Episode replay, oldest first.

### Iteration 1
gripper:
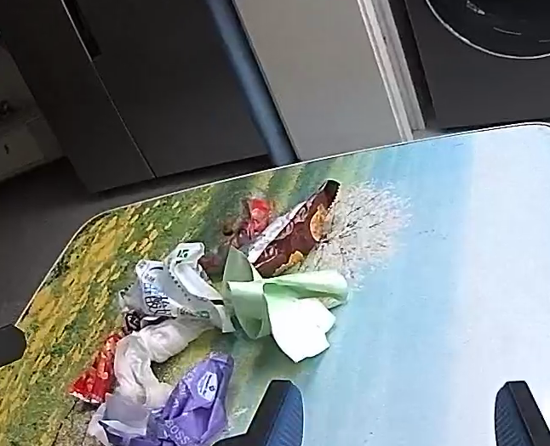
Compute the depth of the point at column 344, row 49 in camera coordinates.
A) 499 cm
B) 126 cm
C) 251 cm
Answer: B
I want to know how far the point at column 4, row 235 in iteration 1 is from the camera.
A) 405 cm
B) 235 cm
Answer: B
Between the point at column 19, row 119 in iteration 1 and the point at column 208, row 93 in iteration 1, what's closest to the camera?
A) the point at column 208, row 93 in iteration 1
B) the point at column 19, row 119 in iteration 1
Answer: A

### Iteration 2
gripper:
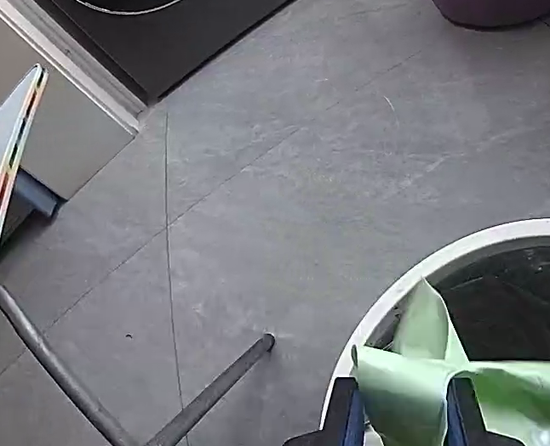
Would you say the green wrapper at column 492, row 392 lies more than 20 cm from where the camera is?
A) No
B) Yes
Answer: A
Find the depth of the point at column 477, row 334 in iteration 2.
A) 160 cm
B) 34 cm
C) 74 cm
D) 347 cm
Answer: B

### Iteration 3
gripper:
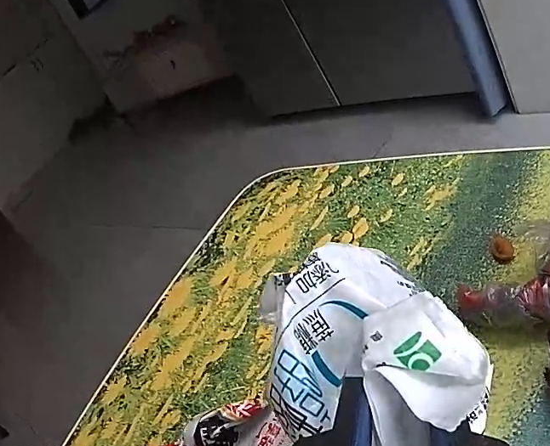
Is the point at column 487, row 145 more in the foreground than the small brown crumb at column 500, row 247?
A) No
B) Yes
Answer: A

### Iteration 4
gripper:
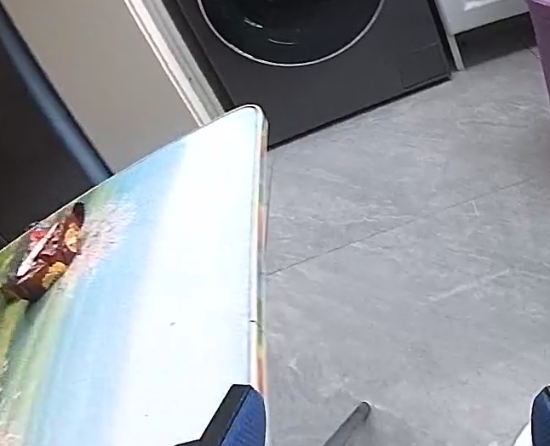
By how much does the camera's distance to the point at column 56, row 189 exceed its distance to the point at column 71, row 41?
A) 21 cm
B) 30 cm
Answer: B
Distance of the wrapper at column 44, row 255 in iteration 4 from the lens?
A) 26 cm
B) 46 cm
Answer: B
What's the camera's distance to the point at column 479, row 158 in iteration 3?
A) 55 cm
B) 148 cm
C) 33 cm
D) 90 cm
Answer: C
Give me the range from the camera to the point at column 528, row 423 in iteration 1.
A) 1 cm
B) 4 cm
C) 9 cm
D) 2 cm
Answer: C
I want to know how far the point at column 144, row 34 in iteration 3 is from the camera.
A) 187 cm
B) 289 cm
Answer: B
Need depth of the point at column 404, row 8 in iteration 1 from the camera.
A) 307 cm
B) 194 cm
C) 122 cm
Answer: C
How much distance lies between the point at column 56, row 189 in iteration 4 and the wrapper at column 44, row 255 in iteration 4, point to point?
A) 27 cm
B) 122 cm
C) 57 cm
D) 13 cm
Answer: B
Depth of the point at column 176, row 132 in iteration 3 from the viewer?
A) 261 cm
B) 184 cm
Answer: A
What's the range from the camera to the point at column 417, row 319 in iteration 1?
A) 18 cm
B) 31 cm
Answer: B
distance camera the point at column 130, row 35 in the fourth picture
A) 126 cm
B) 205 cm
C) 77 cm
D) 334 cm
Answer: A
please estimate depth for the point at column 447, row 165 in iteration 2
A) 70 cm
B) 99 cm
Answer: A
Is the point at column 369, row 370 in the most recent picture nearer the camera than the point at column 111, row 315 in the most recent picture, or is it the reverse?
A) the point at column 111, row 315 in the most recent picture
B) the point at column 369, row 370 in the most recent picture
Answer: A
